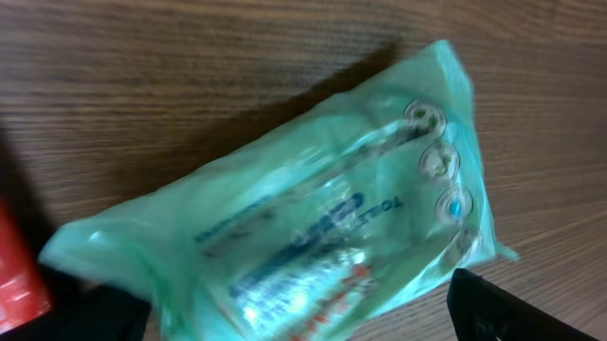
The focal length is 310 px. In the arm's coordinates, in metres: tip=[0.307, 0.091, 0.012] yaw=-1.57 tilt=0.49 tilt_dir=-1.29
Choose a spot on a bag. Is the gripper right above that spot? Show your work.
Bag: at (317, 227)
Spot straight below the gripper: (300, 282)
Offset right in the picture: about 0.003 m
Offset up in the picture: about 0.020 m
Picture right, in the arm's axes = (cos(yaw), sin(yaw)) = (cos(-1.57), sin(-1.57)) = (0.001, -1.000)
Picture up, in the arm's axes = (-sin(yaw), cos(yaw)) = (1.000, 0.001)
Move = offset right * picture right + offset up * picture up = 0.003 * (0.001, -1.000) + 0.020 * (1.000, 0.001) = (0.020, -0.003) m
Target = tip + move = (0.307, 0.091) + (0.020, -0.003) = (0.327, 0.088) m
Length of the move = sqrt(0.020^2 + (-0.003)^2) = 0.02022 m
Lined up (within 0.02 m)? 0.02022 >= 0.02, so no
